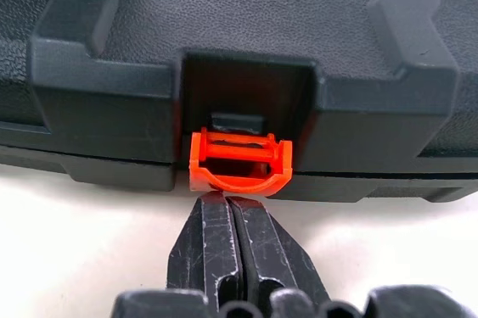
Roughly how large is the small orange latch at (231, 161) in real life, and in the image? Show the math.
Physical span ≈ 2.9 cm
Edge pixels: (190, 158), (291, 166)
Span in pixels = sqrt((291 - 190)^2 + (166 - 158)^2) = 101 px
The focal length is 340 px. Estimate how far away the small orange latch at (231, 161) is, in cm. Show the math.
Depth = focal length * physical span / span in pixels = 340 * 2.9 / 101 = 9.8 cm
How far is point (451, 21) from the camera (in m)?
0.098
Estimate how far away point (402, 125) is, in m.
0.089
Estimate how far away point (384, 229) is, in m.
0.134
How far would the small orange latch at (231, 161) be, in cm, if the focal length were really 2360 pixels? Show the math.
Depth = focal length * physical span / span in pixels = 2360 * 2.9 / 101 = 67.8 cm
